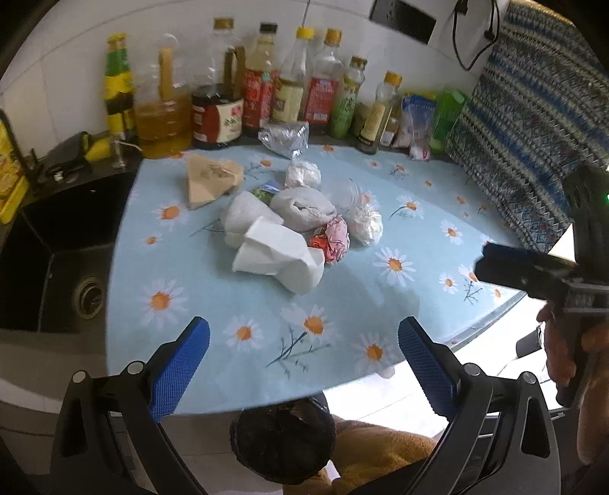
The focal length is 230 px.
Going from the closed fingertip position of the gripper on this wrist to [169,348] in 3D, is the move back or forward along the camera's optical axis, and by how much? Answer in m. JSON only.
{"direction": "back", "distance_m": 0.054}

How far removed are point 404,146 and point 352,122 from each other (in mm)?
158

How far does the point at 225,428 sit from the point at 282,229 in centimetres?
98.9

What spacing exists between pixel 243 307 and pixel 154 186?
0.256 meters

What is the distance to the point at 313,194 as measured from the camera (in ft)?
0.953

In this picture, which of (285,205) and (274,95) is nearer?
(285,205)

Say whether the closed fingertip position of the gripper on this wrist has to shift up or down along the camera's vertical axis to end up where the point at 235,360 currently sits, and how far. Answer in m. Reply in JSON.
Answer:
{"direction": "down", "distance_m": 0.071}

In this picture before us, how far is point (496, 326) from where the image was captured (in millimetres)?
1314

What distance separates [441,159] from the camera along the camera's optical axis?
594mm

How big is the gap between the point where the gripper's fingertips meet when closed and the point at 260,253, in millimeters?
101

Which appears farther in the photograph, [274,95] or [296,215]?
[274,95]

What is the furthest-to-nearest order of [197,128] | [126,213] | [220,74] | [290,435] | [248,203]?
[290,435] → [197,128] → [220,74] → [126,213] → [248,203]

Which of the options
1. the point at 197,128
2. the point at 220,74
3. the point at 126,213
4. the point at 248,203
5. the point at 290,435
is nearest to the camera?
the point at 248,203

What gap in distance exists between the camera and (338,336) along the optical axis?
0.245m

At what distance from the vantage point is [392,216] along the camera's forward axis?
1.240ft

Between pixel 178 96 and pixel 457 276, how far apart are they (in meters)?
0.567

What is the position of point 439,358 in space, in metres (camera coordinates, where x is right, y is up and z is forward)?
(0.051, -0.040, 0.073)

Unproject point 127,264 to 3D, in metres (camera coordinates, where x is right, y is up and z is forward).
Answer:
(-0.226, -0.012, 0.235)

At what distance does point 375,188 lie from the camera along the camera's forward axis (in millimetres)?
414

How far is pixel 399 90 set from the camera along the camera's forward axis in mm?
464

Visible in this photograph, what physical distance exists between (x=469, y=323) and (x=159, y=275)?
436 mm

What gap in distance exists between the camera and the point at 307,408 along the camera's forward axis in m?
0.501

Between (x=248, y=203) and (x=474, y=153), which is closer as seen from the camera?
(x=248, y=203)

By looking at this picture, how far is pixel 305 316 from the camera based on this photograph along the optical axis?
0.825 ft

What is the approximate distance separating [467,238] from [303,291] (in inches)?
14.63

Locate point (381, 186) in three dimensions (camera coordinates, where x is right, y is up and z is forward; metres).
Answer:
(0.147, 0.130, 0.423)

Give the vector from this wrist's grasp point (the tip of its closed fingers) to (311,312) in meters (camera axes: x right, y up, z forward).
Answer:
(0.006, -0.030, 0.125)
